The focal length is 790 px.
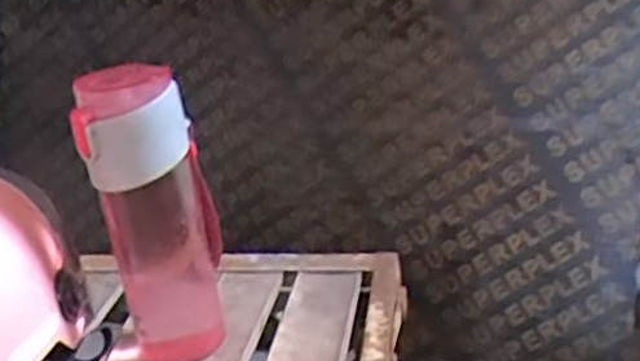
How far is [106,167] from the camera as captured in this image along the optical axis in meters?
0.53

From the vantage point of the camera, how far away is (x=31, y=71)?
4.924 ft

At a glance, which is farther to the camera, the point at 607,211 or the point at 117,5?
the point at 117,5

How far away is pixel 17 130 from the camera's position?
1.54m

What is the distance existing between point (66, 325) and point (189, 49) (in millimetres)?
865

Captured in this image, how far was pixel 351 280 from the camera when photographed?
716 millimetres

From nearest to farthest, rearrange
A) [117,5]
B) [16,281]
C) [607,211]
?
1. [16,281]
2. [607,211]
3. [117,5]

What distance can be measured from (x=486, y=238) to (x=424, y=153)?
0.18 metres

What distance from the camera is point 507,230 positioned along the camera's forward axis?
130.2 cm

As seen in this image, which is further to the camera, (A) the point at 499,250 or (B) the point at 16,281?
(A) the point at 499,250

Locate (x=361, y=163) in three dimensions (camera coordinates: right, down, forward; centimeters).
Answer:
(7.0, -2.8, 131.9)

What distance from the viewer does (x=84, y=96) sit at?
1.744ft

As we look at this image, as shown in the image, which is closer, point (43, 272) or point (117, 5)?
point (43, 272)

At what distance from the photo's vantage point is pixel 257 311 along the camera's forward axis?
0.67 metres

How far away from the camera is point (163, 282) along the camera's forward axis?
0.59 meters

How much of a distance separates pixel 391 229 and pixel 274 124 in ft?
0.90

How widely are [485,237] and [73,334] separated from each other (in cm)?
85.7

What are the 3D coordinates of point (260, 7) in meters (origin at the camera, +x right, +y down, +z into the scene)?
(-0.104, -0.303, 1.385)

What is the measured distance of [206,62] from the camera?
4.501ft

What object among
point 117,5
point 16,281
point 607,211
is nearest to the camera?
point 16,281

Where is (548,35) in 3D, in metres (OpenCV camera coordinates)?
(0.392, -0.248, 1.342)

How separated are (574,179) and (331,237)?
1.375 ft

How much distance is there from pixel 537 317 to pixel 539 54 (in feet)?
1.46
